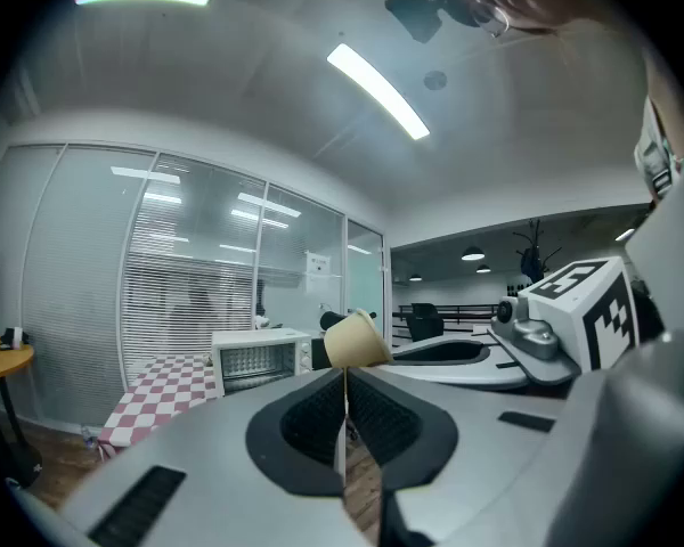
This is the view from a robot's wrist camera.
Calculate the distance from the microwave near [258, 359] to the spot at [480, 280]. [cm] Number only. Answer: 678
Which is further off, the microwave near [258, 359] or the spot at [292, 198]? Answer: spot at [292, 198]
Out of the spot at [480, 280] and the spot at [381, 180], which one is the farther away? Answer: spot at [480, 280]
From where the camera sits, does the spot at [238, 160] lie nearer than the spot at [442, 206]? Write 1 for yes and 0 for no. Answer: 1
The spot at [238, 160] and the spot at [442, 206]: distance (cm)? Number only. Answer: 262
